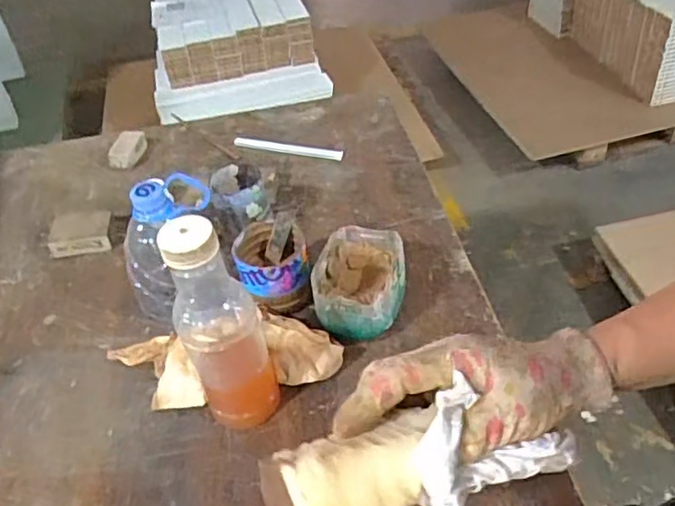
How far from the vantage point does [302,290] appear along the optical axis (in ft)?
2.047

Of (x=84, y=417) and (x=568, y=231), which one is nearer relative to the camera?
(x=84, y=417)

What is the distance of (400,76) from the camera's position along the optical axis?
2347 mm

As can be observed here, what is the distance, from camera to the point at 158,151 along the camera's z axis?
2.986 feet

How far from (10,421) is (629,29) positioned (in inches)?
76.35

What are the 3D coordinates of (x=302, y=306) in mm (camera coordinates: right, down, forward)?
(-35, 54, 635)

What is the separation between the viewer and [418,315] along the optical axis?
62.9 centimetres

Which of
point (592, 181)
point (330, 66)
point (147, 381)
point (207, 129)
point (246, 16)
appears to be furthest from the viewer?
point (330, 66)

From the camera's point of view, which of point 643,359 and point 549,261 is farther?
point 549,261

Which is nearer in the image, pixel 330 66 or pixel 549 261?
pixel 549 261

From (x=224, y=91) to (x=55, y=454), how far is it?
152.2 centimetres

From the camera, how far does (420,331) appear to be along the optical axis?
0.612 meters

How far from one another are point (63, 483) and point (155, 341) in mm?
150

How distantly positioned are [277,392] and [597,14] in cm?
186.2

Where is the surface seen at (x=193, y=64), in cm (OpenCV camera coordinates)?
(-41.6, -54.6, 186.2)

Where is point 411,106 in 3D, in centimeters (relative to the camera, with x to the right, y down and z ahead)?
(24.8, -48.5, 209.6)

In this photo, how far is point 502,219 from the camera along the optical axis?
180.7 cm

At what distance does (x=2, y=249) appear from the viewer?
77.3 cm

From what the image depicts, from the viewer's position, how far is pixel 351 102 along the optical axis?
92.7 cm

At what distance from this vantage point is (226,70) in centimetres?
189.0

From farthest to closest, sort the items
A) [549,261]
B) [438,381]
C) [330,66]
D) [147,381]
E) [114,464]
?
[330,66], [549,261], [147,381], [114,464], [438,381]

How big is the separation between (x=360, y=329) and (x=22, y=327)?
0.371 meters

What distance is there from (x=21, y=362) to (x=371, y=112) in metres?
0.551
